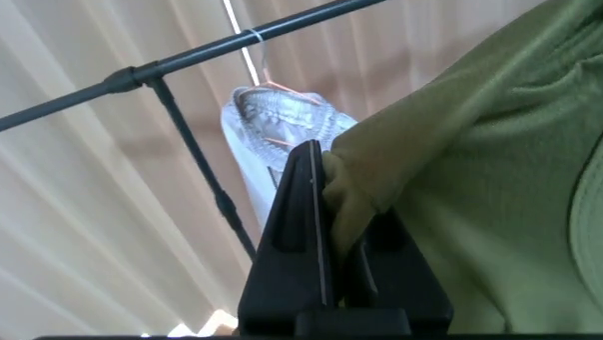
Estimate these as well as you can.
**Which of point (20, 222) or point (144, 55) is the shorter distance from the camera?
a) point (144, 55)
b) point (20, 222)**
a)

**Estimate depth: point (137, 273).
a) 0.412 metres
b) 0.669 metres
c) 1.085 metres
d) 0.254 metres**
c)

**how far is it point (144, 55) to point (158, 145)
a) 0.227 metres
b) 0.372 metres**
a)

**Determine the distance from point (41, 216) to point (20, 222).
a) 0.132 metres
b) 0.013 metres
c) 0.061 metres
d) 0.028 metres**
c)

**Tell me how far it is between point (33, 233) and point (60, 210).
a) 0.255 metres
b) 0.128 metres
c) 1.001 metres
d) 0.505 metres**
b)

